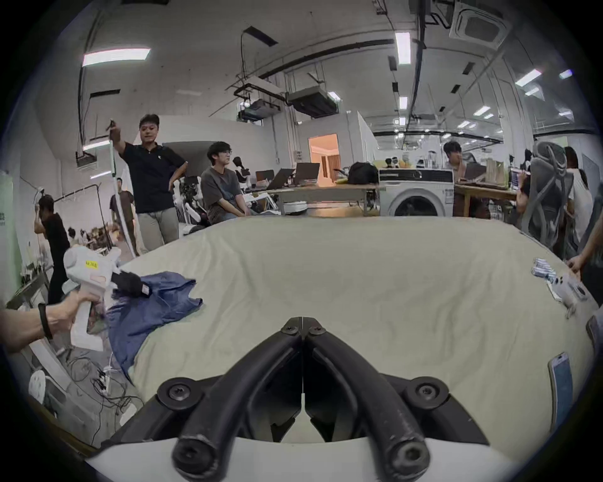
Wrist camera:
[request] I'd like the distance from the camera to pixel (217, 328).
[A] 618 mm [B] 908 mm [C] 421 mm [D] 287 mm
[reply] D
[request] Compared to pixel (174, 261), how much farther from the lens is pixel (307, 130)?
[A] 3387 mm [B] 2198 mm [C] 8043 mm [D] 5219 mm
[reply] D
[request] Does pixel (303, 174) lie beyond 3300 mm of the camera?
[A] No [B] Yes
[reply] A
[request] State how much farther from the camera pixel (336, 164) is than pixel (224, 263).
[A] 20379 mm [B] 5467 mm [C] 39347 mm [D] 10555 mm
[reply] B
